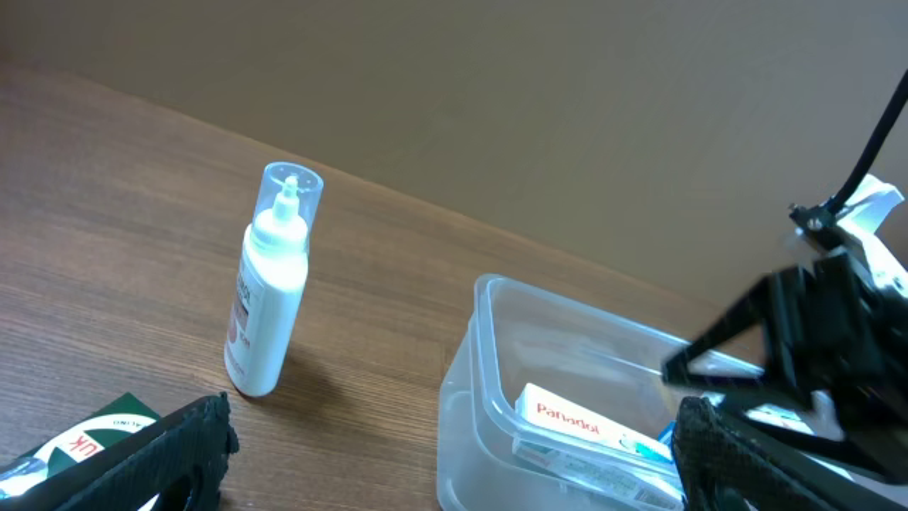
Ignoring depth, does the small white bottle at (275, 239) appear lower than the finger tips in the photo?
No.
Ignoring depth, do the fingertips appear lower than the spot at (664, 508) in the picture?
No.
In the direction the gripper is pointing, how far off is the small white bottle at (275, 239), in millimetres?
It's 145 millimetres.
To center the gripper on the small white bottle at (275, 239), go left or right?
Going by the photo, left.
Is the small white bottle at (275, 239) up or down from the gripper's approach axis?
Shift down.
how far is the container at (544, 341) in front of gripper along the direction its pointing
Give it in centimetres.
Around 21.1 centimetres to go.
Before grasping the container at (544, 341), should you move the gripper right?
Yes
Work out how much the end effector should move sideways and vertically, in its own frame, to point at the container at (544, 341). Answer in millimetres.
The gripper should go 66 millimetres to the right and 136 millimetres down.
